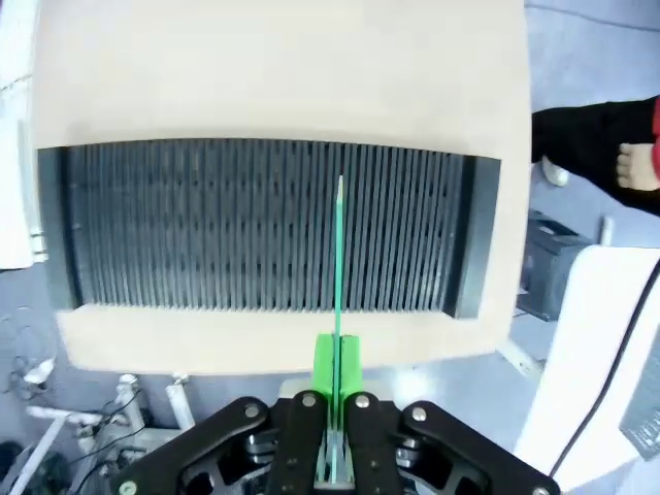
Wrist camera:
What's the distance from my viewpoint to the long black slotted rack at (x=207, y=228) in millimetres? The camera is separated from the long black slotted rack at (x=207, y=228) by 354 mm.
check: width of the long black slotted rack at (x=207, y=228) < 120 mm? no
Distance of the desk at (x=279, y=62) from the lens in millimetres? The camera is separated from the desk at (x=279, y=62) by 334 mm.
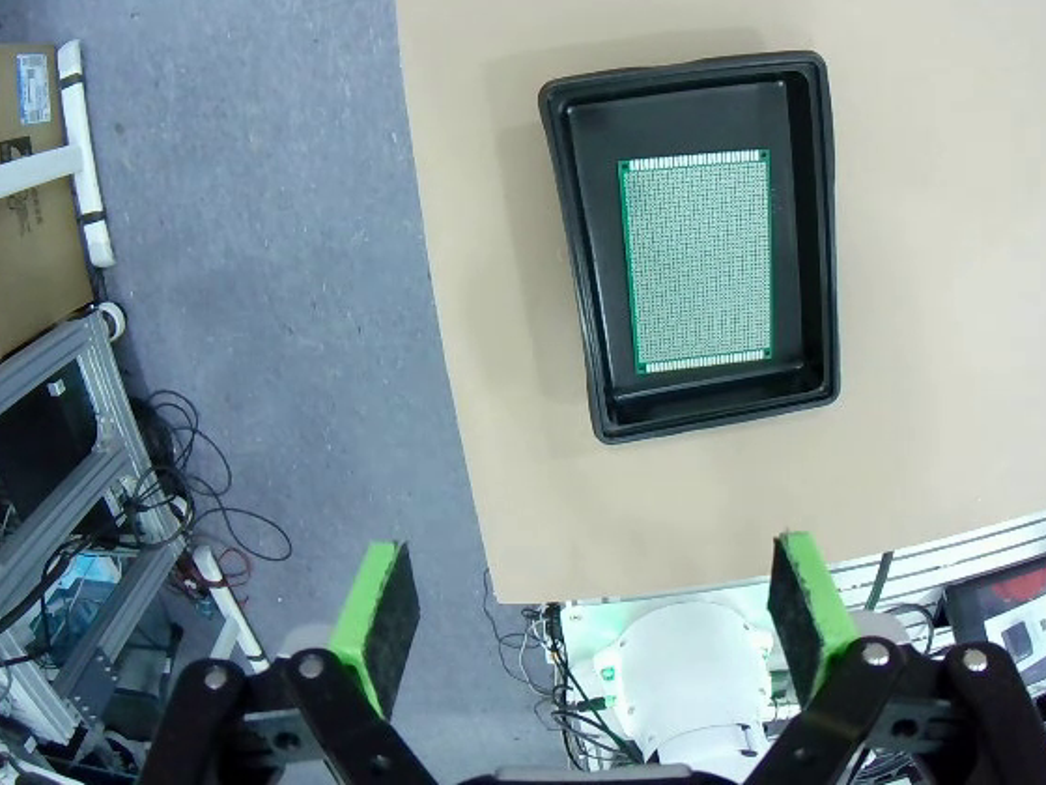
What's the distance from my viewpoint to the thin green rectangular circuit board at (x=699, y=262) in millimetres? The camera is separated from the thin green rectangular circuit board at (x=699, y=262) by 356 mm.
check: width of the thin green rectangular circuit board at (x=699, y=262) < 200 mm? yes
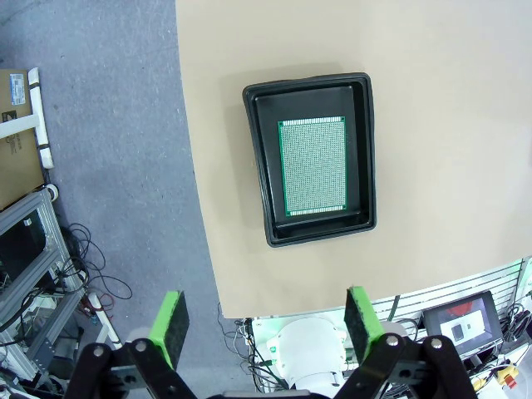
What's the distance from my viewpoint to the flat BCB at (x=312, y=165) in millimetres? The camera is separated from the flat BCB at (x=312, y=165) by 355 mm.
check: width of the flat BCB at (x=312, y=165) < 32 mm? no
